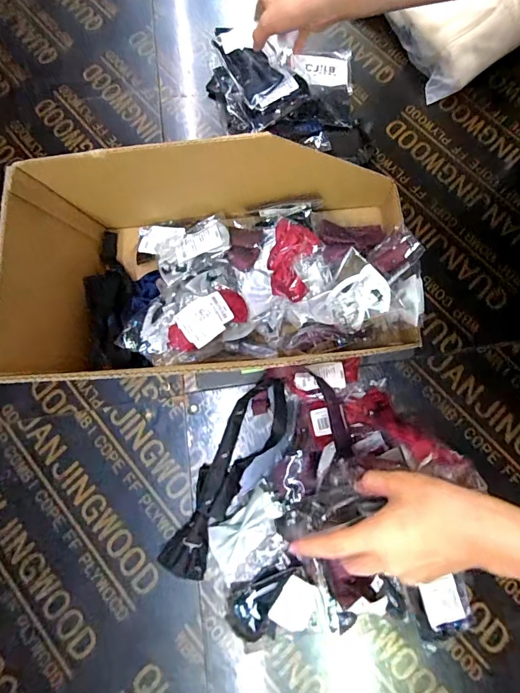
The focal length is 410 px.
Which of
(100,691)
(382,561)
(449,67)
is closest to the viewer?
(382,561)

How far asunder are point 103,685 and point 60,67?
0.822 metres

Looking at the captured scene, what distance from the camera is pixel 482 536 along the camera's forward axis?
0.324m

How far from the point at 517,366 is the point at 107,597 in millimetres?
560

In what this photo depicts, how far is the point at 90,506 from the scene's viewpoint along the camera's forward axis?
1.864 ft

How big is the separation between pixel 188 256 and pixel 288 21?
0.296m

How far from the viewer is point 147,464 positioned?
0.562 metres

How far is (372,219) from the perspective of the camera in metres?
0.530

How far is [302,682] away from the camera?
1.758ft

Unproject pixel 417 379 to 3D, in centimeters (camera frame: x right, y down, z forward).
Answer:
(20.4, 3.2, 52.5)

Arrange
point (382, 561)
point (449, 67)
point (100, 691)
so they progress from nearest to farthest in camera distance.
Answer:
point (382, 561) < point (449, 67) < point (100, 691)

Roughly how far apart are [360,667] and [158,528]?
268mm

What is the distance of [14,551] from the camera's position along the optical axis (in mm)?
578

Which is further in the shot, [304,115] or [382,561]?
[304,115]

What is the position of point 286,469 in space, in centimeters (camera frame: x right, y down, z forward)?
(3.6, 12.5, 50.0)

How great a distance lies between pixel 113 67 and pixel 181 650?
2.566 ft

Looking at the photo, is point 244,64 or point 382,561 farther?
point 244,64

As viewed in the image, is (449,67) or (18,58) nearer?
(449,67)

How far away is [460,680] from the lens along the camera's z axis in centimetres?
51.1

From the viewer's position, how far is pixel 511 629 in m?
0.506

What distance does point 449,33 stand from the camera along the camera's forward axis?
1.508 ft

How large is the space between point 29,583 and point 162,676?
0.183 meters

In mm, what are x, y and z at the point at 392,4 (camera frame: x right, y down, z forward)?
(141, -363, 349)
